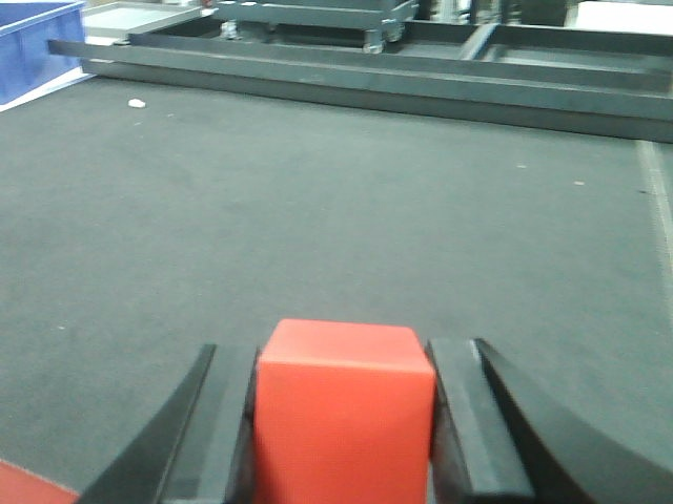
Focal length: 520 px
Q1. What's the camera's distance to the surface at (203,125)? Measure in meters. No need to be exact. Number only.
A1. 1.03

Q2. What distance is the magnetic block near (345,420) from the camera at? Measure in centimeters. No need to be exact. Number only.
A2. 10

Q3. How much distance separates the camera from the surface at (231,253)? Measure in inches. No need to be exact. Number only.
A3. 26

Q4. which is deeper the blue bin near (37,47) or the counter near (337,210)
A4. blue bin

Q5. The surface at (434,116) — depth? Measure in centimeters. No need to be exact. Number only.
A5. 104

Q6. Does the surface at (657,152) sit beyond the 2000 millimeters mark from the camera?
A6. No.

